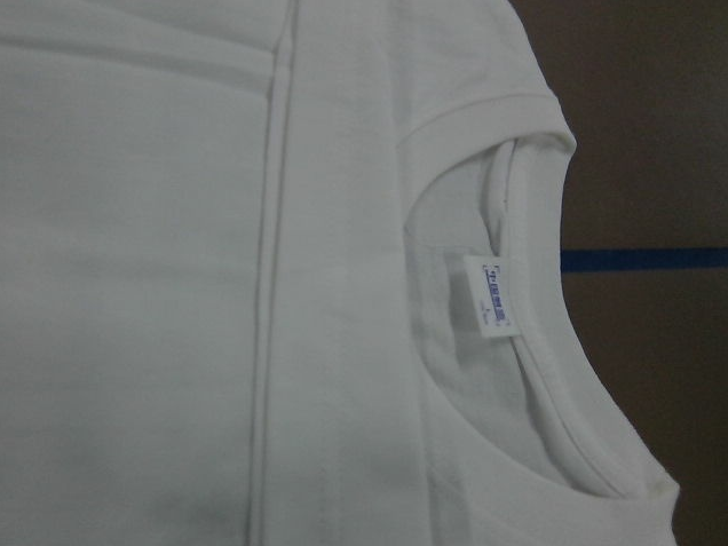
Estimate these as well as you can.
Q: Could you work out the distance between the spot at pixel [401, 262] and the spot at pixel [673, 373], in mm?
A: The distance is about 133 millimeters.
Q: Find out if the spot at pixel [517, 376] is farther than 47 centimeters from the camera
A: No
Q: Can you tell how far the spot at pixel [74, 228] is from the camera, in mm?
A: 153 millimeters or so.
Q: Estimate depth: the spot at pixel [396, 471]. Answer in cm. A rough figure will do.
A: Depth: 17 centimeters.
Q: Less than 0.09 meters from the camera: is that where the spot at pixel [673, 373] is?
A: No
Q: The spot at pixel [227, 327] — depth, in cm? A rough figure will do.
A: Looks like 16 centimeters.
